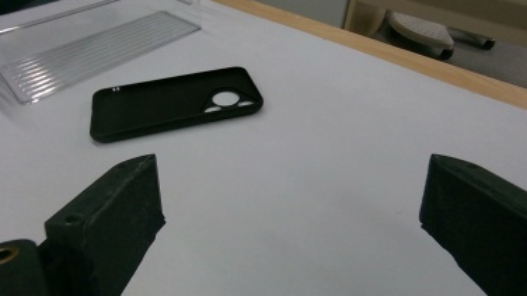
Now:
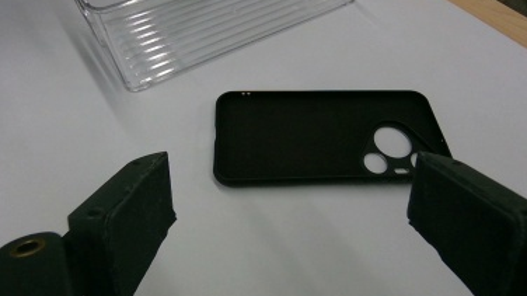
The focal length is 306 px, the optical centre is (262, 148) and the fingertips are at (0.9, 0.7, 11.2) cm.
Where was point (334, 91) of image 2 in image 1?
[181, 76]
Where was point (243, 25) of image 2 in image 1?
[115, 53]
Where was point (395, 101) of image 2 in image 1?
[227, 75]
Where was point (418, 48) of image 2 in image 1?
[246, 47]
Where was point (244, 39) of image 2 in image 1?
[116, 62]
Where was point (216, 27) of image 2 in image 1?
[94, 57]
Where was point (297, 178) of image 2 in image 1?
[152, 125]
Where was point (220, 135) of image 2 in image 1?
[95, 114]
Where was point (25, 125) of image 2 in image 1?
out of view
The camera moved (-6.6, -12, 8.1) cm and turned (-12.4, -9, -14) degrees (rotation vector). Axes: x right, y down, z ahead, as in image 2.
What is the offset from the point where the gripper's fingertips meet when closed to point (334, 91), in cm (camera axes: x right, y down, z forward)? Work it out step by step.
In image 1: (181, 76)
Lens distortion: small
Corrected for the turn = (181, 76) rotated by (12.4, 9, 14) degrees = (255, -9)
Parallax in y = -9 - 91 = -100 px
Pixels from centre = -9 - 148 = -157 px
Depth = (focal length * move down - pixels from centre * move ahead) / parallax = (306 * (-12) - (-157) * 8.1) / (-100) = (-3672 - (-1271.7)) / (-100) = -2400.3 / (-100) = 24.0 cm
Right of the camera = (x - centre x) * depth / focal length = (334 - 262) * 24.0 / 306 = 5.6 cm
Down from the camera = (y - centre y) * depth / focal length = (91 - 148) * 24.0 / 306 = -4.5 cm
Offset = (right, down, depth) - fingertips = (5.6, -4.5, 24.0) - (0.9, 0.7, 11.2) = (4.7, -5.2, 12.8) cm
Between the fingers? no
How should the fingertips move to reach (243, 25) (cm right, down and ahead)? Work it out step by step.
In image 1: (115, 53)
Lens distortion: small
Corrected for the turn = (115, 53) rotated by (12.4, 9, 14) degrees = (194, -48)
Parallax in y = -48 - 25 = -73 px
Pixels from centre = -48 - 148 = -196 px
Depth = (focal length * move down - pixels from centre * move ahead) / parallax = (306 * (-12) - (-196) * 8.1) / (-73) = (-3672 - (-1587.6)) / (-73) = -2084.4 / (-73) = 28.6 cm
Right of the camera = (x - centre x) * depth / focal length = (243 - 262) * 28.6 / 306 = -1.8 cm
Down from the camera = (y - centre y) * depth / focal length = (25 - 148) * 28.6 / 306 = -11.5 cm
Offset = (right, down, depth) - fingertips = (-1.8, -11.5, 28.6) - (0.9, 0.7, 11.2) = (-2.7, -12.2, 17.4) cm
Between the fingers? no
